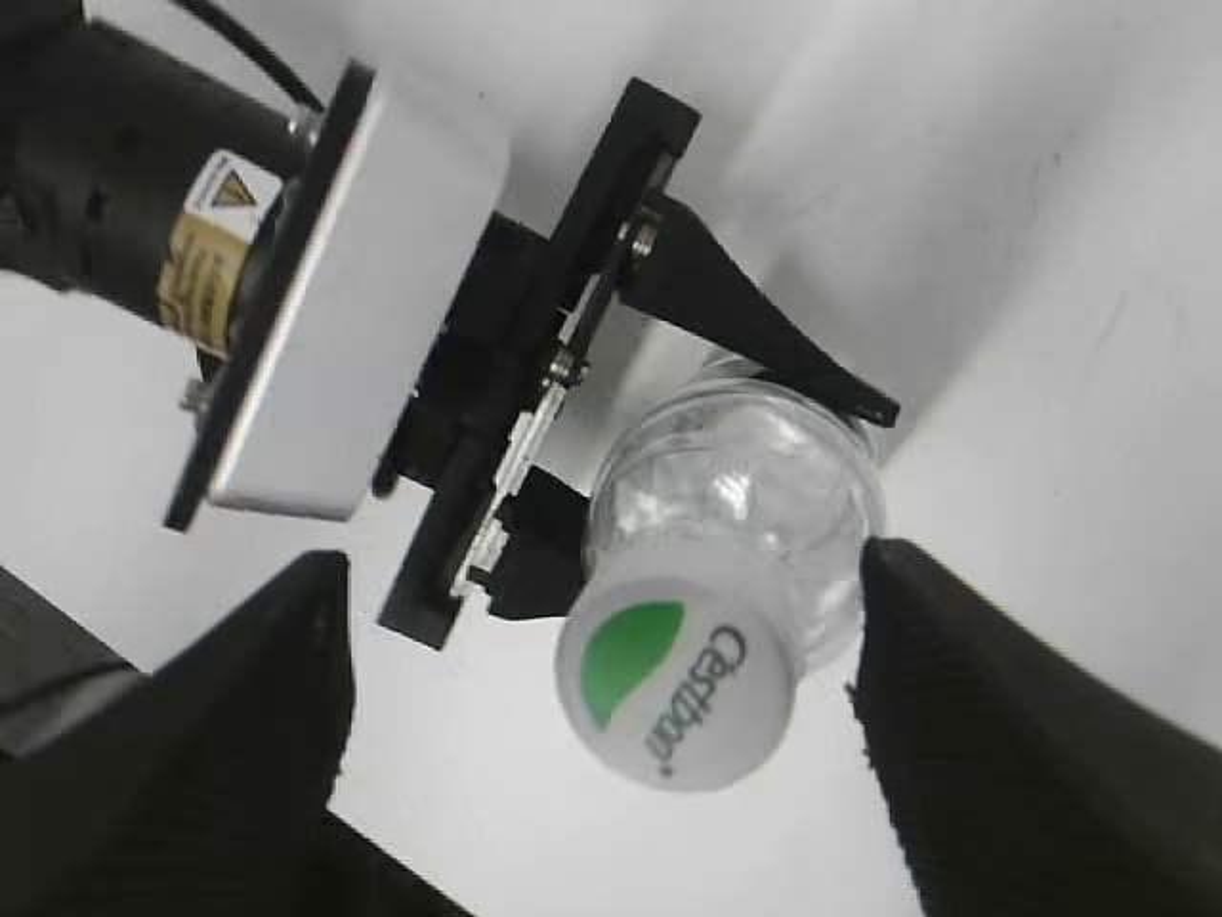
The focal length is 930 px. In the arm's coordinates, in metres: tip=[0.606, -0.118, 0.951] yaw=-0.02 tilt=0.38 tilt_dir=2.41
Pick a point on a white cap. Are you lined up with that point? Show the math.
White cap: pixel (673, 681)
Where the gripper would land: (606, 619)
Offset right in the image ≈ 0.009 m
Offset up in the image ≈ -0.006 m
Image right, in the arm's axes = (cos(yaw), sin(yaw)) = (cos(-0.02), sin(-0.02)) = (1.000, -0.020)
Image up, in the arm's axes = (-sin(yaw), cos(yaw)) = (0.020, 1.000)
Move = offset right × image right + offset up × image up = 0.009 × (1.000, -0.020) + (-0.006) × (0.020, 1.000) = (0.009, -0.006) m
Goal = tip + move = (0.606, -0.118) + (0.009, -0.006) = (0.615, -0.124) m
Length of the move = √(0.009² + (-0.006)²) = 0.011 m
Lined up (within 0.02 m)? 0.011 < 0.02, so yes
